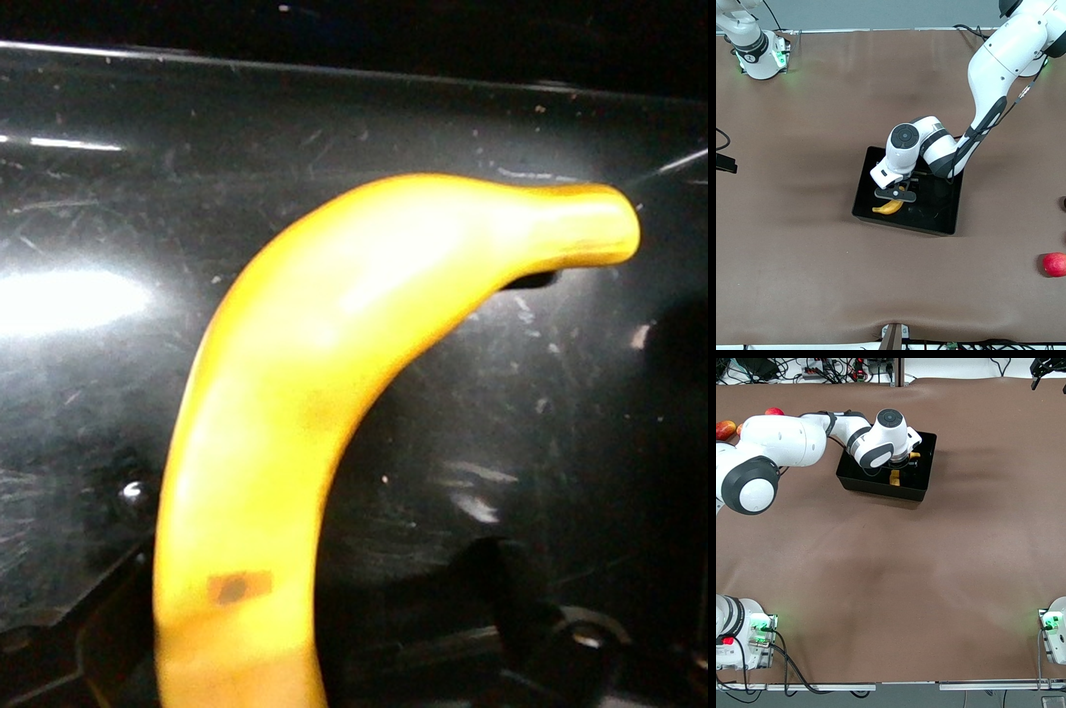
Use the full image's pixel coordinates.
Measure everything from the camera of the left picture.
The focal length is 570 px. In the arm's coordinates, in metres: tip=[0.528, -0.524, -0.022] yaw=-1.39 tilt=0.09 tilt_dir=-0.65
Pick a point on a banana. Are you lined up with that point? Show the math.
Banana: at (319, 383)
Going straight down, the gripper lands at: (331, 576)
Offset right in the picture ≈ -0.001 m
Offset up in the picture ≈ 0.060 m
Picture right, in the arm's axes = (cos(yaw), sin(yaw)) = (cos(-1.39), sin(-1.39)) = (0.180, -0.984)
Picture up, in the arm's axes = (-sin(yaw), cos(yaw)) = (0.984, 0.180)
Move = offset right × picture right + offset up × picture up = -0.001 × (0.180, -0.984) + 0.060 × (0.984, 0.180) = (0.059, 0.012) m
Goal = tip + move = (0.528, -0.524) + (0.059, 0.012) = (0.587, -0.512) m
Distance to move = √(0.059² + 0.012²) = 0.060 m
Lined up (within 0.02 m)? 0.060 ≥ 0.02, so no
